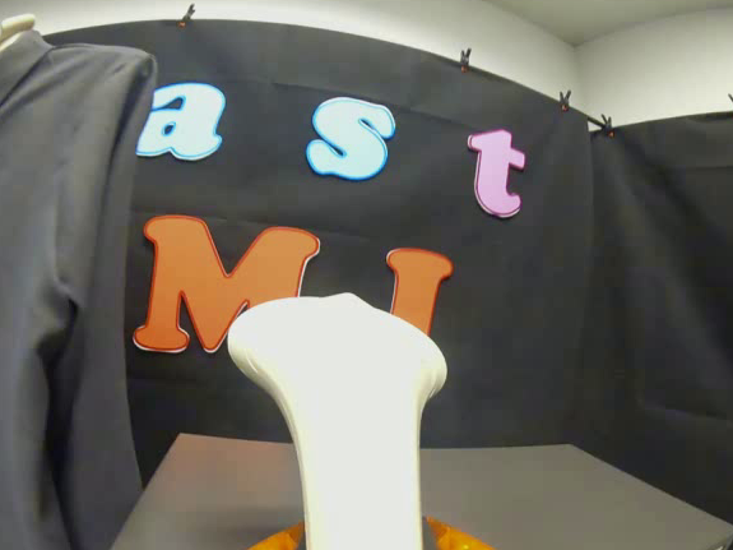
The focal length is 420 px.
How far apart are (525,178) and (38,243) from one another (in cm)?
118.4

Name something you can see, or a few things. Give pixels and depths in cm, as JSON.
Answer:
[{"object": "grey table", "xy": [564, 504], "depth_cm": 34.1}, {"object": "white steamer", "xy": [352, 479], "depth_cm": 10.4}]

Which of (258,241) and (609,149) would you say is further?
(609,149)

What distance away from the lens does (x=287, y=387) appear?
131mm

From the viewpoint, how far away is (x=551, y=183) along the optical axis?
1.162 m

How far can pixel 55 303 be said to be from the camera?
17.3 centimetres

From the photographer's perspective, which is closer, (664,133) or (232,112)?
(232,112)

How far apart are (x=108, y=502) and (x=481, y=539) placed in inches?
12.10

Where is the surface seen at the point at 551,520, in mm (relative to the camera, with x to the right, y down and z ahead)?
(183, 262, 308)

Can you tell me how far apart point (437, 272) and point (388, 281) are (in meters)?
0.131

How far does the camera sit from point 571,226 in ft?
3.796

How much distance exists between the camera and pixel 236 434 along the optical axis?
82.1cm

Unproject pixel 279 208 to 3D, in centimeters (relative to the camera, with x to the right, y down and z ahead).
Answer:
(-18.9, -17.3, 90.4)

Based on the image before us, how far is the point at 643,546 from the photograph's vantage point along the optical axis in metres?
0.236

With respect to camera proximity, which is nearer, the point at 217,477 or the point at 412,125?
the point at 217,477

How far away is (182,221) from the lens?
2.736 feet

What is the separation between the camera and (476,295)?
1.028m

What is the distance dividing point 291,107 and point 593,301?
106.2 centimetres
